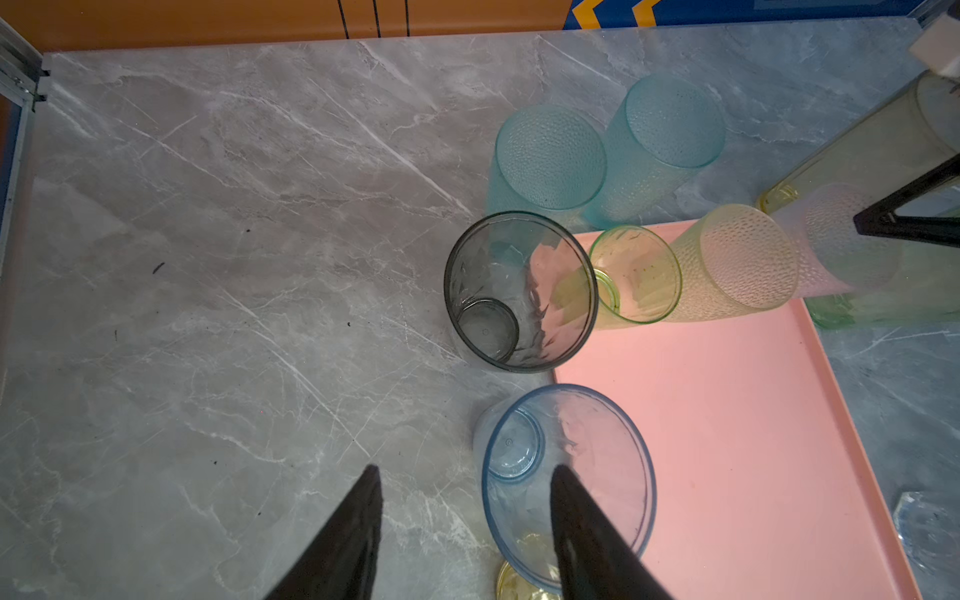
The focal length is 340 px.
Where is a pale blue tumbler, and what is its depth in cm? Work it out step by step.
Pixel: (665, 136)
Edge pixels: (614, 114), (673, 190)
Size in pixels = √((673 - 614)² + (190 - 114)²) = 96 px
True size ≈ 7.1 cm
Distance = focal length · true size / size in pixels = 340 · 7.1 / 96 = 25.1 cm
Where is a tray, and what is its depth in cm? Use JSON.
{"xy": [775, 526], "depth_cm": 29.0}
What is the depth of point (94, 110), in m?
0.326
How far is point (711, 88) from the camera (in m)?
0.419
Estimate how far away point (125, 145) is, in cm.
32.0
